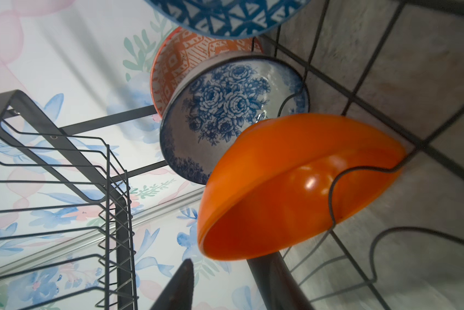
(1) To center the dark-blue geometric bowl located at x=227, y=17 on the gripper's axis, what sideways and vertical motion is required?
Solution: 0.0 cm to the left and 10.8 cm up.
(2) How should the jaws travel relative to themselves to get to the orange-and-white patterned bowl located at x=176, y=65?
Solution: 5.2 cm to the left, 8.8 cm up and 14.5 cm forward.
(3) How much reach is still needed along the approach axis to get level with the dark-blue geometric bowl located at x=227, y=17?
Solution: 5.4 cm.
